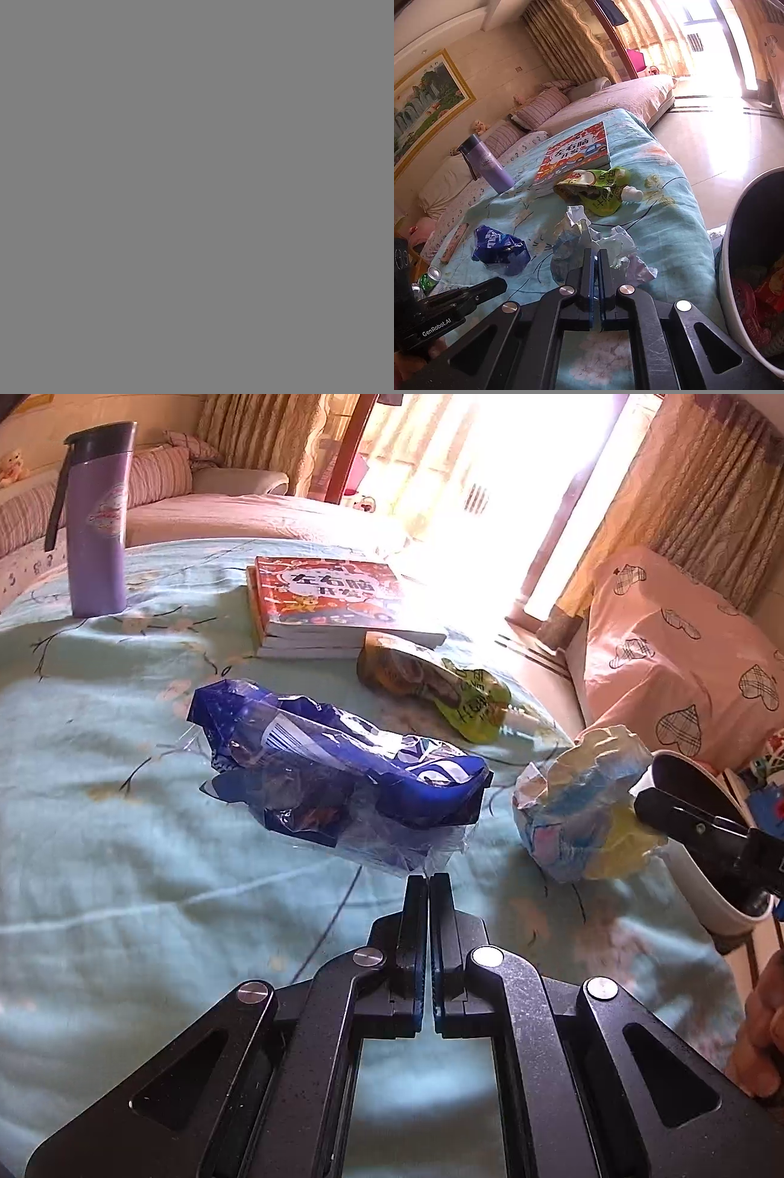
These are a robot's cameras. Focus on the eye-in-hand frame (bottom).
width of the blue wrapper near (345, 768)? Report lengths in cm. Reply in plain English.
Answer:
The blue wrapper near (345, 768) is roughly 4.3 centimetres across.
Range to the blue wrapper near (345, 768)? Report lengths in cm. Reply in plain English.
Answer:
In camera coordinates, the blue wrapper near (345, 768) has a depth of 9.9 centimetres.
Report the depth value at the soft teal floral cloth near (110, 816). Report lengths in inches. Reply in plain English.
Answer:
The soft teal floral cloth near (110, 816) is at a depth of 5.3 inches.
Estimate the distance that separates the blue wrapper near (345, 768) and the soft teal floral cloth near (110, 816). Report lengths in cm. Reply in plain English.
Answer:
A string stretched from the blue wrapper near (345, 768) to the soft teal floral cloth near (110, 816) would measure 14.0 centimetres.
